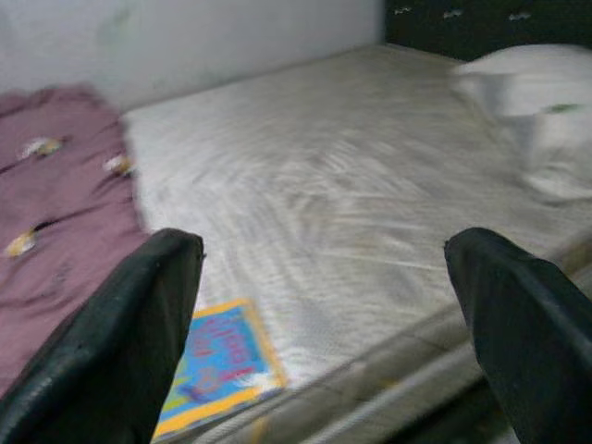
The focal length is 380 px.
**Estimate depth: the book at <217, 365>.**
roughly 0.488m

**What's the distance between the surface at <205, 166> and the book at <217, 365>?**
roughly 0.582m

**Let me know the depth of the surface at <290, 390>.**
roughly 0.465m

